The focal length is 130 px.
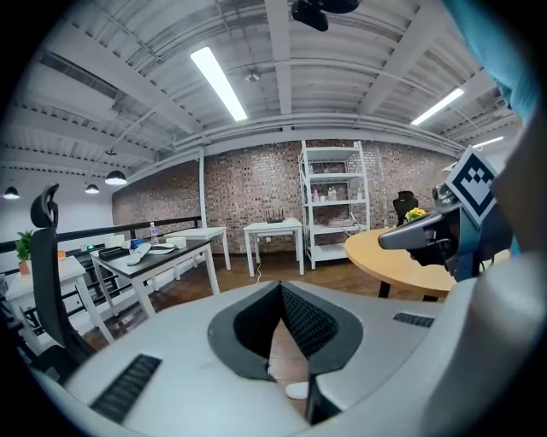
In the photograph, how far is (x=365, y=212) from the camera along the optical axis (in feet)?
7.917

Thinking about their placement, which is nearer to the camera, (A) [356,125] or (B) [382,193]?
(A) [356,125]

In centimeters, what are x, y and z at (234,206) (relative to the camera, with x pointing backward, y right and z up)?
(-264.0, -89.3, 18.8)

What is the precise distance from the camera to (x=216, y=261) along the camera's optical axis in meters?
2.472

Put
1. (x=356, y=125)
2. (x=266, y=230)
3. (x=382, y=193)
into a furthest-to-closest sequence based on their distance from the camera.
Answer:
(x=382, y=193), (x=356, y=125), (x=266, y=230)

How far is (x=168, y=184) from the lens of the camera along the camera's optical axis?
110.12 inches

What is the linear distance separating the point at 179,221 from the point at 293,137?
9.082 ft

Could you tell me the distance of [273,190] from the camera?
2550 millimetres

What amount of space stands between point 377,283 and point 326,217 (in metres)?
1.504

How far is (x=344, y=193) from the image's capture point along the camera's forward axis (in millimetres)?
2421

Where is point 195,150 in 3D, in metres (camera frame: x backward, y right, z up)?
(-2.493, -1.871, 1.497)

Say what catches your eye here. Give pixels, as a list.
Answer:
- slipper [297,391]

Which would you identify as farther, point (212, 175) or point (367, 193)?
point (212, 175)

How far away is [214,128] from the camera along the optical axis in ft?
6.579

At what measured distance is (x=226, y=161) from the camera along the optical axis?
2.595m

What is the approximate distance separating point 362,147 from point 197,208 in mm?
3968

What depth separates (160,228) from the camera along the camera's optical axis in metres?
2.880

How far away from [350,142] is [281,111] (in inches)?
63.55
